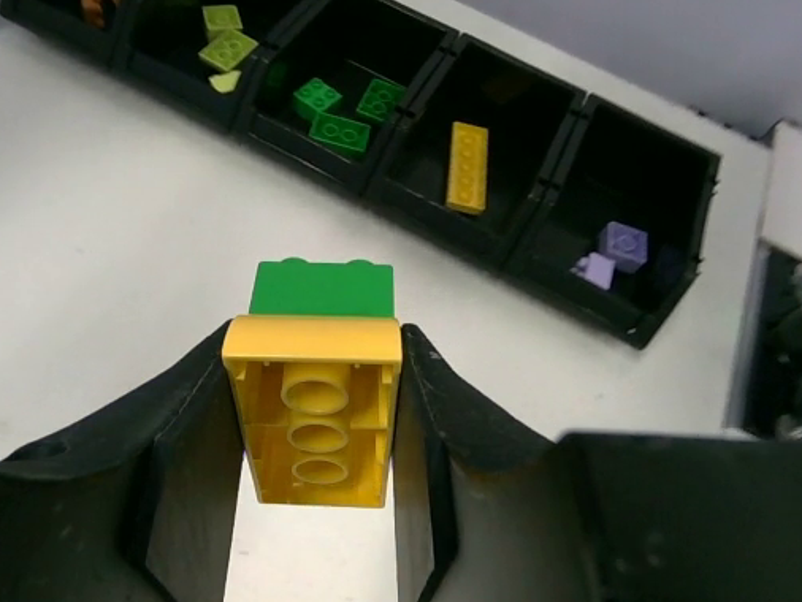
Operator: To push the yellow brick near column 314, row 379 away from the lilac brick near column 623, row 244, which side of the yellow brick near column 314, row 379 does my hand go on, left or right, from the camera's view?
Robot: right
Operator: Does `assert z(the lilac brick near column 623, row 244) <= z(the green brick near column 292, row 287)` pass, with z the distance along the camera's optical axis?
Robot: no
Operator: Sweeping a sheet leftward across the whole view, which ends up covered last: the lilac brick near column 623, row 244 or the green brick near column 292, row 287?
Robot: the green brick
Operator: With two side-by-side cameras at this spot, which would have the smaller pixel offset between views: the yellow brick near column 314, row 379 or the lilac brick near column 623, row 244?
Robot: the lilac brick
